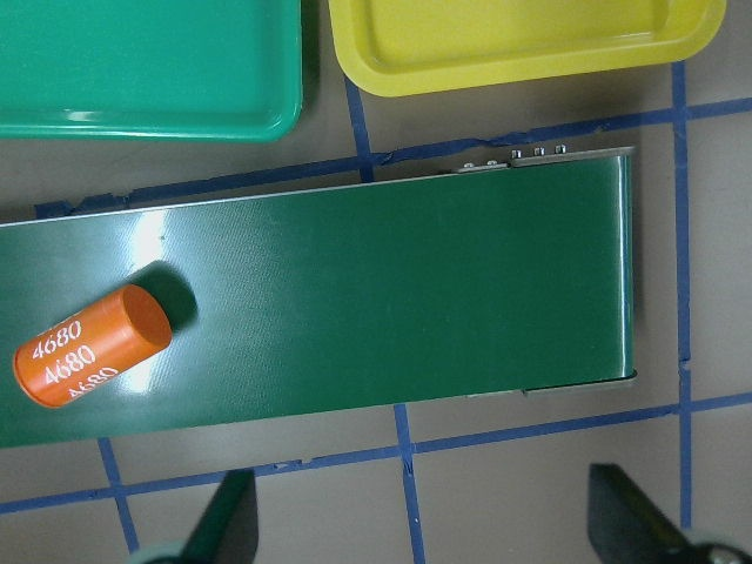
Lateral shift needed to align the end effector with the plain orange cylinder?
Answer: left: 16.8 centimeters
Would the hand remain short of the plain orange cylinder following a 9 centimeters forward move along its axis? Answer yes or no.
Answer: yes
